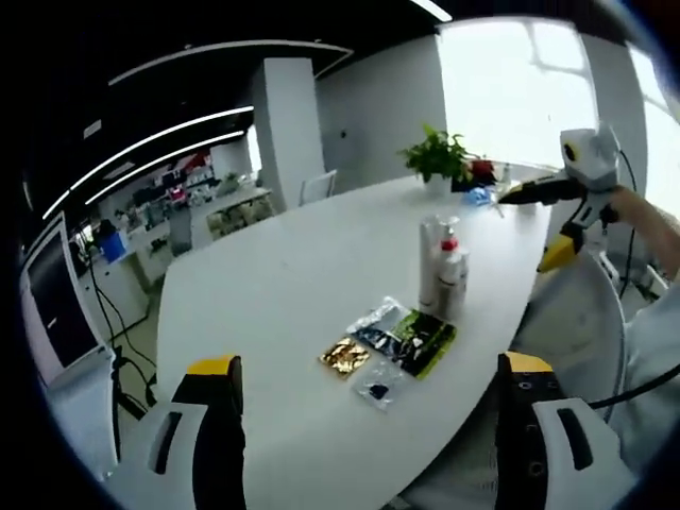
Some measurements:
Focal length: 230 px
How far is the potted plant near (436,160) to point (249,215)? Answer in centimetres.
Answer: 368.6 centimetres
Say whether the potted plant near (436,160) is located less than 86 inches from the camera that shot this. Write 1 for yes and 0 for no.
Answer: 1
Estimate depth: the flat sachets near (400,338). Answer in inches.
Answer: 13.8 inches
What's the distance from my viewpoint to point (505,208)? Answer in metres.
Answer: 0.862 metres
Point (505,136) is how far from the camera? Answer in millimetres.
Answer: 1602 millimetres
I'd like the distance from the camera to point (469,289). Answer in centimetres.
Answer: 43.7 centimetres
